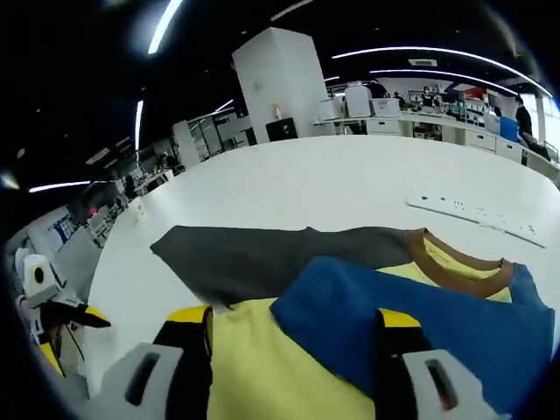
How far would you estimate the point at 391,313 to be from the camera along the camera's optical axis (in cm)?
8.7

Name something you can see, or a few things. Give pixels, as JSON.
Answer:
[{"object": "white power strip", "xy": [477, 213]}, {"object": "brown collar", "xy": [455, 266]}, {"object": "blue sleeve", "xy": [464, 331]}]

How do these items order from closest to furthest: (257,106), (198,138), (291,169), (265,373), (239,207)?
(265,373) < (239,207) < (291,169) < (257,106) < (198,138)

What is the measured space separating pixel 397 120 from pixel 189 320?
2.174 meters

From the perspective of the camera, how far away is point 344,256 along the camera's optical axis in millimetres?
180

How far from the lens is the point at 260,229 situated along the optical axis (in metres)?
0.267

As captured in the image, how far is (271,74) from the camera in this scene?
1.961 m

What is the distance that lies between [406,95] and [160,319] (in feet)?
21.366

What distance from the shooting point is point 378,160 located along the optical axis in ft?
1.372

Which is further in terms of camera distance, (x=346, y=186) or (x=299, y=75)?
(x=299, y=75)

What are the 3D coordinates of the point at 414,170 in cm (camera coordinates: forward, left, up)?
(32.9, -27.6, 11.8)

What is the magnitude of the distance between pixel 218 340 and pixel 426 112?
18.825 feet

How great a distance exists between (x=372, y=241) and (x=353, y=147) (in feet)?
1.644

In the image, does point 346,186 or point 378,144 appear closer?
point 346,186

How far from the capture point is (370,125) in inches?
66.71

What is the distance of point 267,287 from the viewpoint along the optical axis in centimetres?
17.1

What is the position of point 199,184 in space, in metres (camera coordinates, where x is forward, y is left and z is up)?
(0.660, 0.358, 0.156)

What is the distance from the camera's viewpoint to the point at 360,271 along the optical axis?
156 millimetres
